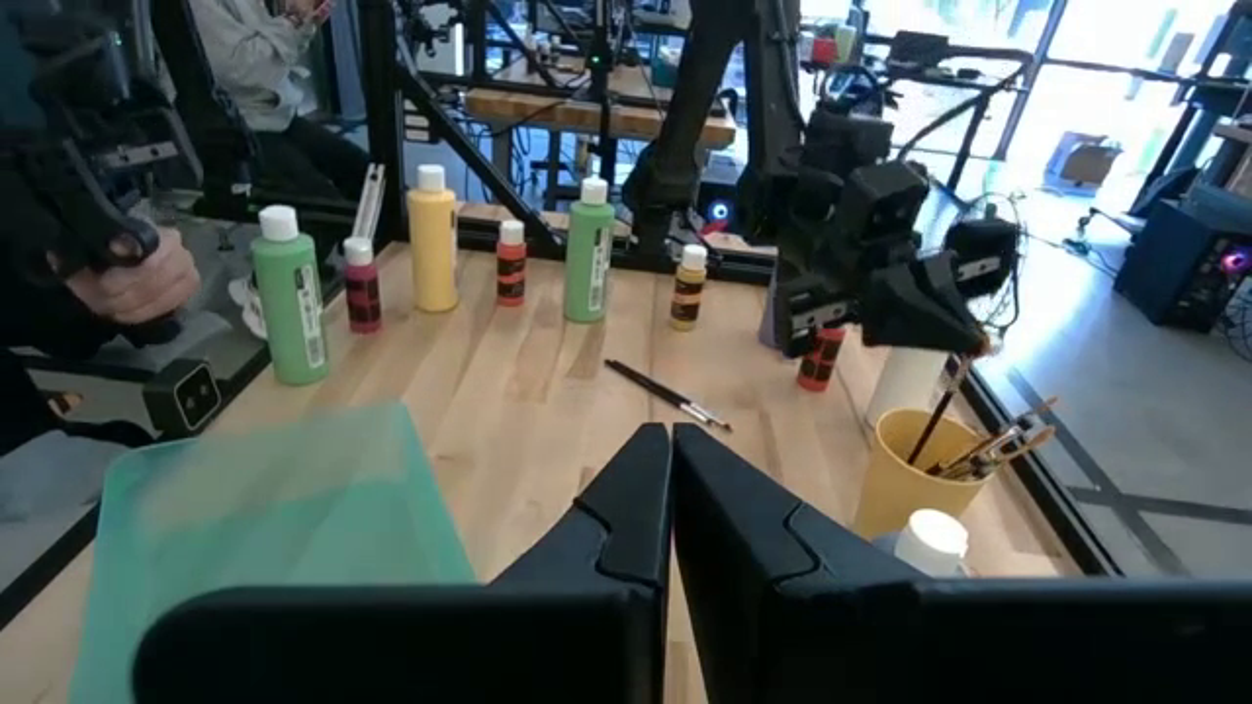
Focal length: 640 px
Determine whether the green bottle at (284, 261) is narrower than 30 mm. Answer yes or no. no
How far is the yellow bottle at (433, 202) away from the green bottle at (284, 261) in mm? ~176 mm
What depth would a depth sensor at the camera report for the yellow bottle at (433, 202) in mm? Roughly 665 mm from the viewpoint.
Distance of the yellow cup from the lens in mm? That's 432 mm.
